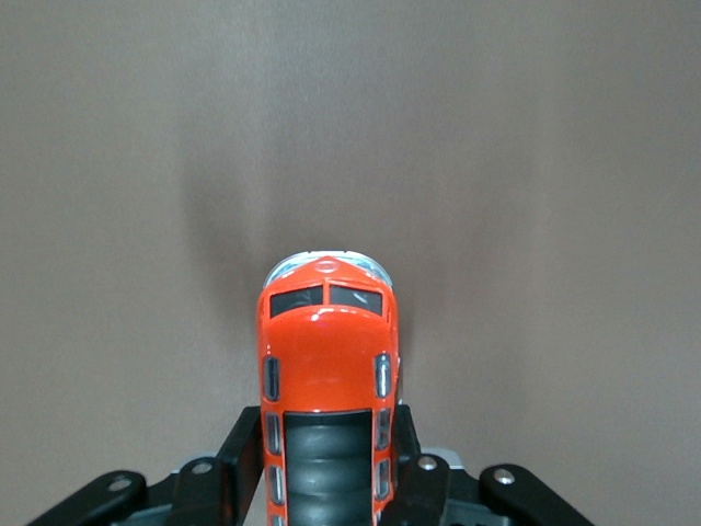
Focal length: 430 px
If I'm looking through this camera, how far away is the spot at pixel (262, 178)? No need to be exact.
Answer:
0.16 meters
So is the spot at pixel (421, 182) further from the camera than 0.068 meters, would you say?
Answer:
yes
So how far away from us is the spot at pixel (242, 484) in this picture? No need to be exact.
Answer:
0.13 meters
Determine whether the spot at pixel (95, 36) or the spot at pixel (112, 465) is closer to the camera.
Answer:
the spot at pixel (95, 36)
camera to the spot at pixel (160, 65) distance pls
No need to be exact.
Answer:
0.15 meters
